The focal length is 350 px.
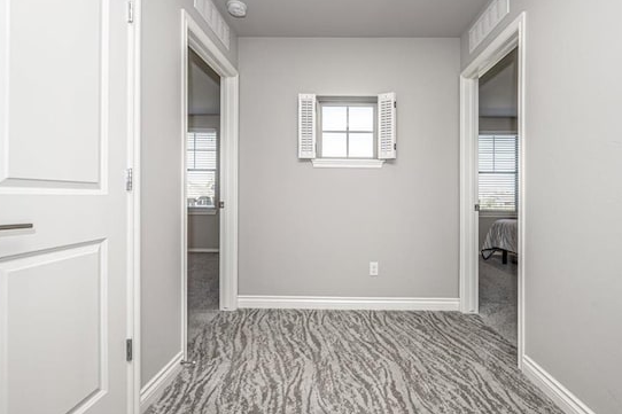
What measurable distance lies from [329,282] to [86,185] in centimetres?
230

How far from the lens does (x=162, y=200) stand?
6.44ft

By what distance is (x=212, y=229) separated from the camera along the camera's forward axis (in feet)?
22.2

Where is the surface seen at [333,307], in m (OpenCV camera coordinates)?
(0.22, 0.94, 3.28)

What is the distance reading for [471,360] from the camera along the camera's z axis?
7.30ft

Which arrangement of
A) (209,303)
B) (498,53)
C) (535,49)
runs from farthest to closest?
(209,303), (498,53), (535,49)

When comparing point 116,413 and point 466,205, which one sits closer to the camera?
point 116,413

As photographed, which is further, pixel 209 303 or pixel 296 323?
pixel 209 303

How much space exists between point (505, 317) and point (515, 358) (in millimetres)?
848

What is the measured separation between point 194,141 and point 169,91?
4.87m

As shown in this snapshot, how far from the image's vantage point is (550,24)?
5.83ft

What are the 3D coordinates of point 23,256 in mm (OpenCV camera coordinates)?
(-889, 153, 1153)

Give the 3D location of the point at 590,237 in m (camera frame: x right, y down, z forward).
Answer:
(1.24, 0.14, 1.49)

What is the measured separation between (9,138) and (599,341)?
228 centimetres

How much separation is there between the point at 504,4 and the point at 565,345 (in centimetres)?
214

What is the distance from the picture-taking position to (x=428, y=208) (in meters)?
3.21

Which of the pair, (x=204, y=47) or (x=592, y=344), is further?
(x=204, y=47)

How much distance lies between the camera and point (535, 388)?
1881 mm

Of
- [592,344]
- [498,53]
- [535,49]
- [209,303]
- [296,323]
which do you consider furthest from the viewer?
[209,303]

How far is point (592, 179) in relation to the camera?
4.84 ft

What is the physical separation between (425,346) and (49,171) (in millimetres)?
2348

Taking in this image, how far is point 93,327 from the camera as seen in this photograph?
1441 mm

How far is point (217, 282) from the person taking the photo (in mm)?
4499
